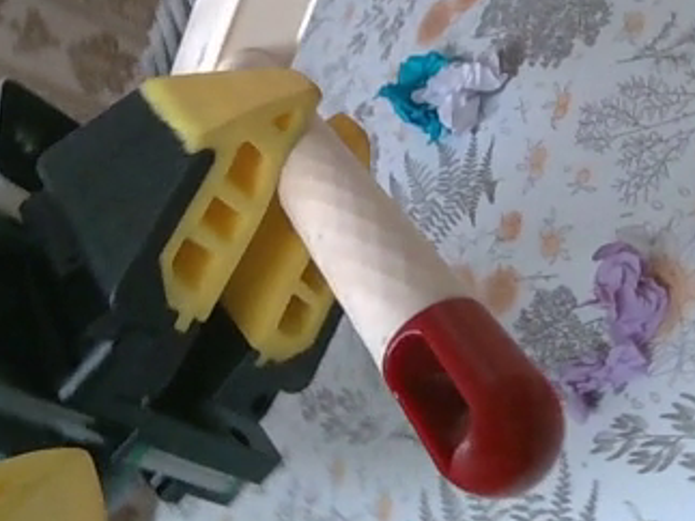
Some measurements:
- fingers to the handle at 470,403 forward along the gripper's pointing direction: 3.9 centimeters.
